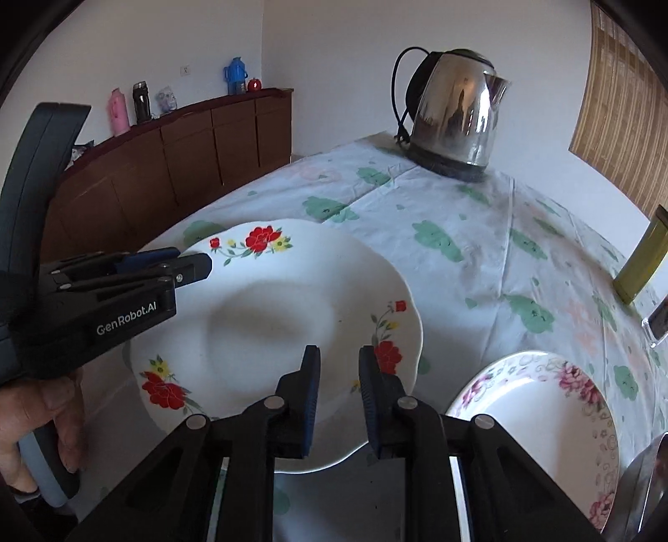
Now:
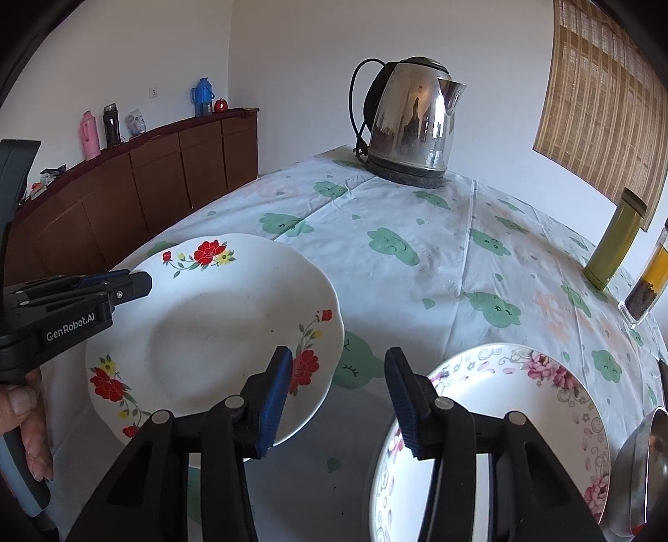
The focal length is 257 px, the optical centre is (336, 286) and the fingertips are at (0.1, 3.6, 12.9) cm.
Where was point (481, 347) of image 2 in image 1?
[522, 352]
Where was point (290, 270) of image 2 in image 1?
[355, 259]
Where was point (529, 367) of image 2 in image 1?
[561, 376]
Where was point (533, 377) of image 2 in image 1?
[563, 388]
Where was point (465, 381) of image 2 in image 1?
[505, 384]
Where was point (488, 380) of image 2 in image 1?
[525, 386]
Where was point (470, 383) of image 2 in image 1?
[509, 387]
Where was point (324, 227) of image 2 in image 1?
[369, 216]
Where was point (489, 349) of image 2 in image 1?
[530, 355]
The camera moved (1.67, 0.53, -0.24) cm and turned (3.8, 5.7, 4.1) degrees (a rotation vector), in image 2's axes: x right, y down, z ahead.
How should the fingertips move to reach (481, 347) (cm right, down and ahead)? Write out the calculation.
Same point in image 1: (522, 352)
Lens distortion: too large to triangulate
Estimated depth ≈ 12.6 cm
Right of the camera ≈ 8.2 cm
Down from the camera ≈ 3.4 cm
Offset = (right, down, depth) - fingertips = (8.2, 3.4, 12.6) - (0.1, 3.6, 12.9) = (8.1, -0.2, -0.3) cm
Between the fingers? no
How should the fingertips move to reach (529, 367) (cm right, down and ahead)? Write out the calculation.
Same point in image 1: (561, 376)
Lens distortion: too large to triangulate
Estimated depth ≈ 12.8 cm
Right of the camera ≈ 12.7 cm
Down from the camera ≈ 5.3 cm
Offset = (right, down, depth) - fingertips = (12.7, 5.3, 12.8) - (0.1, 3.6, 12.9) = (12.6, 1.7, -0.1) cm
Between the fingers? no
